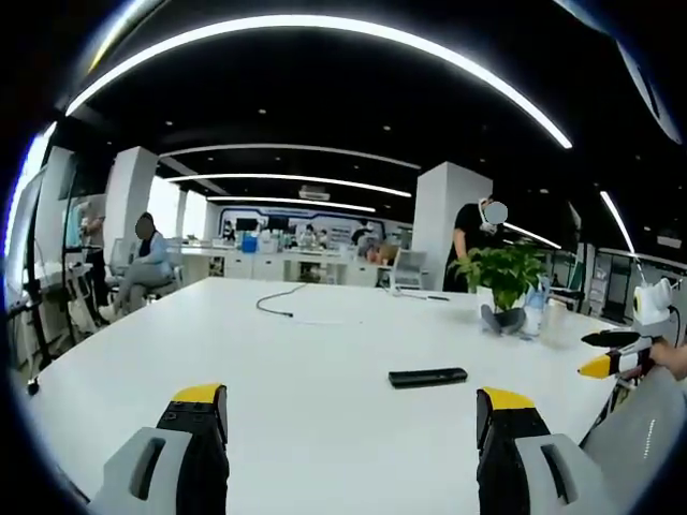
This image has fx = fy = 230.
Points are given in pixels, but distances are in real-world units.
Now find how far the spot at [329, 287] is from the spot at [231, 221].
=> 4548 millimeters
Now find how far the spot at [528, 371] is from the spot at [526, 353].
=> 119 millimeters
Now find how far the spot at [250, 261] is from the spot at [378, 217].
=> 3086 millimeters
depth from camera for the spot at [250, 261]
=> Around 2469 millimeters.
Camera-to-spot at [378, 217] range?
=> The camera is 4788 millimeters from the spot at [378, 217].
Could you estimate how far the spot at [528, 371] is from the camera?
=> About 359 millimeters.
